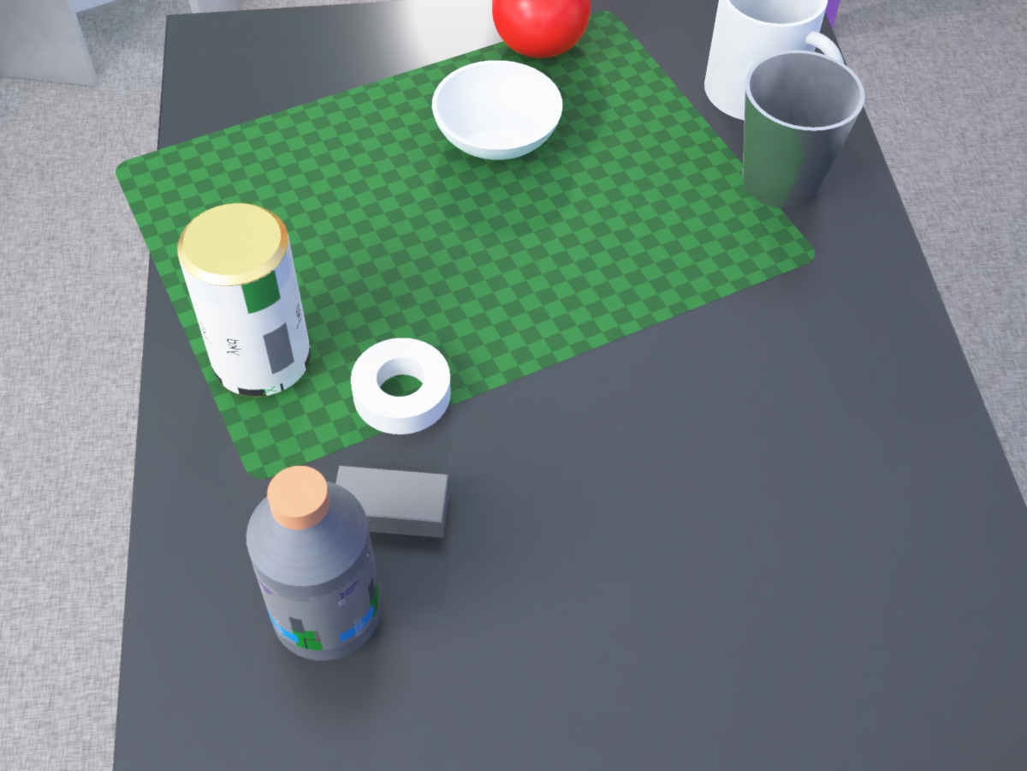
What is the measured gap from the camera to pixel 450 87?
97.4 centimetres

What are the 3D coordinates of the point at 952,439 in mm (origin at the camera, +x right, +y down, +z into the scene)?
(288, 35, 819)

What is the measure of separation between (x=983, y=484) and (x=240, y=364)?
1.576 ft

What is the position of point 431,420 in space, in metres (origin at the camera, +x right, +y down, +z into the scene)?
(-0.053, 0.023, 0.815)

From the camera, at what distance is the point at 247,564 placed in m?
0.758

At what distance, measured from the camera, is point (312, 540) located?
0.639 m

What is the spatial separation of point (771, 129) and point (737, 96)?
0.118m

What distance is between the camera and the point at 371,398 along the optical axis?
80.8 cm

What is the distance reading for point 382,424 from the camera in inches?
31.83

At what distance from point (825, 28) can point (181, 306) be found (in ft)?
1.920

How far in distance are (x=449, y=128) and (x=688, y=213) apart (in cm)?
19.6

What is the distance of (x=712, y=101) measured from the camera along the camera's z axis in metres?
1.003

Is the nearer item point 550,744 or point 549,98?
point 550,744

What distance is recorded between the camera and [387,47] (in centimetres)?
103.9

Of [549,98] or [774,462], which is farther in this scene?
[549,98]

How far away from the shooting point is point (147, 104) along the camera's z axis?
2.162m

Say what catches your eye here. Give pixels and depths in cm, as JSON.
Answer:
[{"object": "bottle", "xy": [315, 564], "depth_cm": 64.3}, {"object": "box", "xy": [399, 499], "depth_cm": 76.2}]

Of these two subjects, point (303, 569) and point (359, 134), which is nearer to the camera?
point (303, 569)
